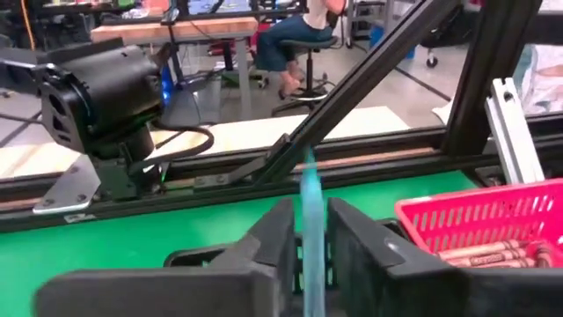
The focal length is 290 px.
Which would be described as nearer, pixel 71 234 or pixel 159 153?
pixel 71 234

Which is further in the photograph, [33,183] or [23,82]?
[33,183]

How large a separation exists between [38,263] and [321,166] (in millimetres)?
278

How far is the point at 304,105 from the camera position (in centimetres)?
218.6

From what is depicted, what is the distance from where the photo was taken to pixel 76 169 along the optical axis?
0.32m

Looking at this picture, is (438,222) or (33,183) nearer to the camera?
(438,222)

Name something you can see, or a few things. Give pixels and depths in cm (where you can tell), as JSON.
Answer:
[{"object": "light blue crayon", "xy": [310, 190]}, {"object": "red basket", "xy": [476, 219], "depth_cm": 21.3}]

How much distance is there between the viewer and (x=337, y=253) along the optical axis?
0.285 ft

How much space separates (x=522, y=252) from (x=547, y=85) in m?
1.70

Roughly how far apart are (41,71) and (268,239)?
0.790ft

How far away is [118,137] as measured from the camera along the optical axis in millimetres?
248

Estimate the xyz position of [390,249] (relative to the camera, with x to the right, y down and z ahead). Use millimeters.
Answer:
(24, 20, 65)

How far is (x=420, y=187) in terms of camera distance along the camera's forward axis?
30.5 centimetres

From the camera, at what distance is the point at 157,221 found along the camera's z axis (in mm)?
282

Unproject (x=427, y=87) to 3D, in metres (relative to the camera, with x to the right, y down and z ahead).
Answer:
(1.242, -0.636, 2.455)

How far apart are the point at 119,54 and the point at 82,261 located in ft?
0.60

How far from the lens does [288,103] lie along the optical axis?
221.7 centimetres

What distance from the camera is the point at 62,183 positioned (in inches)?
11.71
